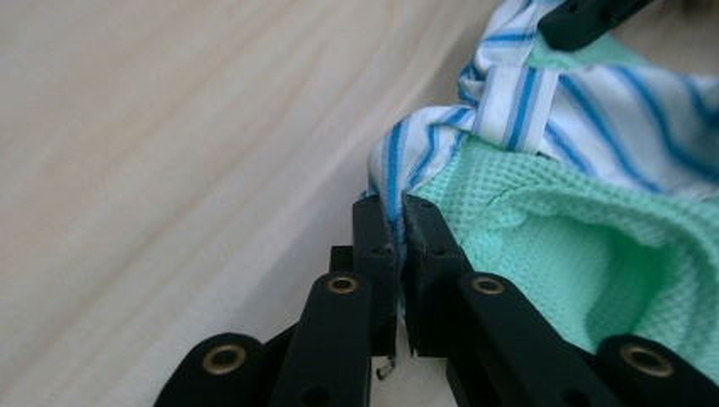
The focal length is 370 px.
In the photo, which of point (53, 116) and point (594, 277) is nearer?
point (594, 277)

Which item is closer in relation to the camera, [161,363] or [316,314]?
[316,314]

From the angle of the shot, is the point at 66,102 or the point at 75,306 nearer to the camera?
the point at 75,306

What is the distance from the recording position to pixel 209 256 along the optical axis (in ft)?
0.411

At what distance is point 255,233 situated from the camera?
129 mm

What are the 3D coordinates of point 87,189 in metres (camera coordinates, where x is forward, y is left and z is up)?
(0.133, 0.099, 0.005)

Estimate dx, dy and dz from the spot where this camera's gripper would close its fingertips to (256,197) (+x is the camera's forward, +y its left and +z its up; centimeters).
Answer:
(2.2, 4.7, 0.9)

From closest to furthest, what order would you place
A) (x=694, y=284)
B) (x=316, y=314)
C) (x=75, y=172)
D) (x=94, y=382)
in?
1. (x=316, y=314)
2. (x=694, y=284)
3. (x=94, y=382)
4. (x=75, y=172)

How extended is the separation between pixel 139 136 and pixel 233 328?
3.30 inches

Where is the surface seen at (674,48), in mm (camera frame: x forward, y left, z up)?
(171, -148, 72)

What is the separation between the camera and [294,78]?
15.5 centimetres

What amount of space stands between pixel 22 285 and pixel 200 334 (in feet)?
0.204

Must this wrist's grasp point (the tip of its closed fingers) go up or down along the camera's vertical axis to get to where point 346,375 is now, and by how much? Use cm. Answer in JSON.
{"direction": "down", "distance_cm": 1.7}

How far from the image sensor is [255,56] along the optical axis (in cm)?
15.9

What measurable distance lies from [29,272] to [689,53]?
0.930 ft

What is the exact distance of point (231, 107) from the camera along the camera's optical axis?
14.9cm

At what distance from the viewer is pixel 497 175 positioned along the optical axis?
9.4cm

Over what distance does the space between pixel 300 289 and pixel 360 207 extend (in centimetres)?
4.1

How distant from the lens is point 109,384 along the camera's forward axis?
11.0 cm

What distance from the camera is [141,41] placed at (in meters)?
0.161

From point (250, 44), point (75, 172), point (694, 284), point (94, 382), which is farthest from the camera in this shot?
point (250, 44)

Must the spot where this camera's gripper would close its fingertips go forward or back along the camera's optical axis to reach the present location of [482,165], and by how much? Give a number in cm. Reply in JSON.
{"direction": "back", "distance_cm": 1.8}

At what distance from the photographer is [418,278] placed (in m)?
0.078

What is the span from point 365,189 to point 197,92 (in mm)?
81

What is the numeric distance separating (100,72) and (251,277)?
4.43 inches

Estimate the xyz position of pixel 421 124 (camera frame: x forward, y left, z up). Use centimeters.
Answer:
(9.9, -1.7, 2.1)

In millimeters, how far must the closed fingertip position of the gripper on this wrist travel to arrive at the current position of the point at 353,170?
35
